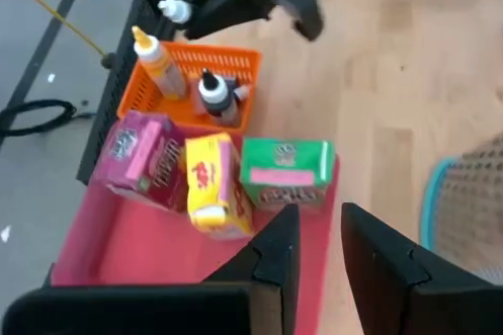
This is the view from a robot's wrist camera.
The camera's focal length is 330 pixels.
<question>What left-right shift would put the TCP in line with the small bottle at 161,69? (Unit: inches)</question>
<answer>Estimate: 6.1 inches left.</answer>
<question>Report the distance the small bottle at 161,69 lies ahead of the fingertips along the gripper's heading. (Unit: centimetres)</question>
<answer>Approx. 29.1 centimetres.</answer>
